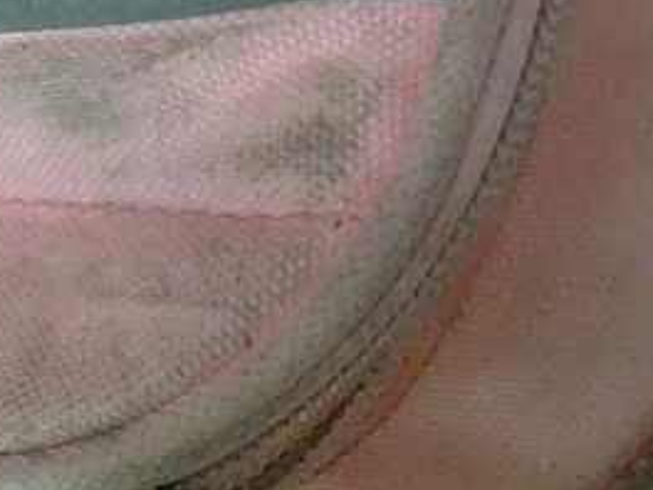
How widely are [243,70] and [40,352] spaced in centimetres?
3.1

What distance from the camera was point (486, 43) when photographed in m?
0.082

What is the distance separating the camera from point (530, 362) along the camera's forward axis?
95mm

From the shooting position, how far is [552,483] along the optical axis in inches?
3.74

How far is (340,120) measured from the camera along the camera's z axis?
0.085m

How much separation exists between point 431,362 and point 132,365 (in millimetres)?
29

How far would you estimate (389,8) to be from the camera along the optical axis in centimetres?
8.5

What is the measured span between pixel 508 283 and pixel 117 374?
37 mm

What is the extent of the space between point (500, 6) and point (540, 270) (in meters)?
0.026

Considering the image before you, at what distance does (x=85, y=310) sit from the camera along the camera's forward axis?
0.286ft

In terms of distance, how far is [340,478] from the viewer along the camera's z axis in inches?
3.87

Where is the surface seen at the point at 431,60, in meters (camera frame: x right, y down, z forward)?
(0.008, -0.015, 0.083)

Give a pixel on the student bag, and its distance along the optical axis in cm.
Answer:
(112, 159), 9.1 cm

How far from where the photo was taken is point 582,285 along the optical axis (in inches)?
3.74

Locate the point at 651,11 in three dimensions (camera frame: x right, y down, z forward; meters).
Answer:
(0.029, -0.021, 0.096)
